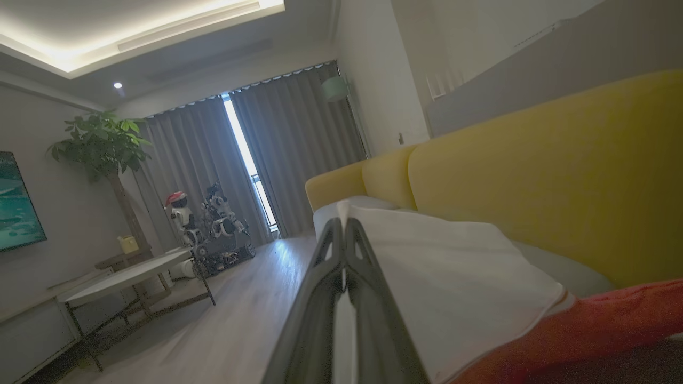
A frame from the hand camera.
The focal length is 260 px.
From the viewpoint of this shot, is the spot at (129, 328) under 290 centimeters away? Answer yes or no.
Yes
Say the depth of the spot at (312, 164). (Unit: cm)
Looks like 359.2 centimeters.
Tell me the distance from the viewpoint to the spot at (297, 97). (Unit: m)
It's roughly 3.494 meters from the lens.
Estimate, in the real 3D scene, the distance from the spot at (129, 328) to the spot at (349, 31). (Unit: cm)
Best guess: 324.1 centimeters.
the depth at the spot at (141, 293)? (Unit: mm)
Looks like 2229 millimeters.
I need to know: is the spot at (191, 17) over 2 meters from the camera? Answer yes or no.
Yes
